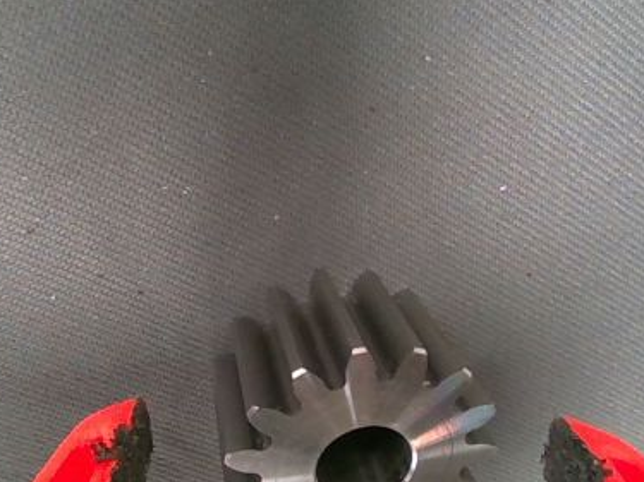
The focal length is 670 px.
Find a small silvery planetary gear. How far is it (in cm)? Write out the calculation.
Location: (351, 409)
Edge pixels: (220, 429), (485, 398)
Size in pixels = √((485 − 220)² + (429 − 398)²) = 267 px
Real size ≈ 3.9 cm
Depth = focal length × real size / size in pixels = 670 × 3.9 / 267 = 9.8 cm
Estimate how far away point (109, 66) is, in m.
0.091
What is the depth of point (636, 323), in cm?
12.8
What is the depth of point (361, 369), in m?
0.089
